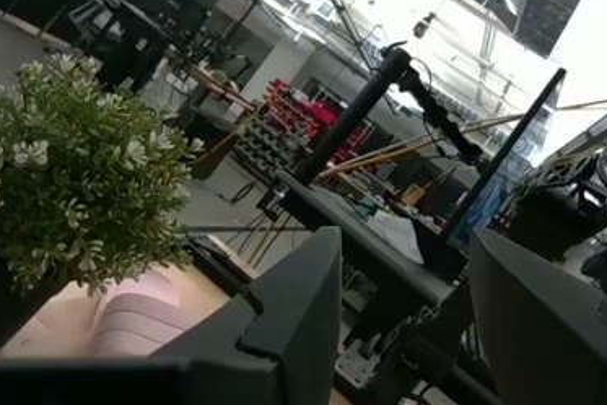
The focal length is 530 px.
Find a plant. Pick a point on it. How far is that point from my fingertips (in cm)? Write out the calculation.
Where the fingertips would meet: pixel (408, 250), depth ≈ 11.0 cm
Plant: pixel (49, 158), depth ≈ 33.7 cm
Ahead = object depth − fingertip depth = 33.7 − 11.0 = 22.7 cm
Right of the fingertips ≈ -21.0 cm
Down from the fingertips ≈ -1.9 cm
Straight-line distance = √(ahead² + right² + down²) = √(22.7² + (-21.0)² + (-1.9)²) = 31.0 cm
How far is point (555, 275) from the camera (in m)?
0.08
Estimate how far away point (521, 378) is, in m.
0.08
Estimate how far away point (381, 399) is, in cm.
76.8
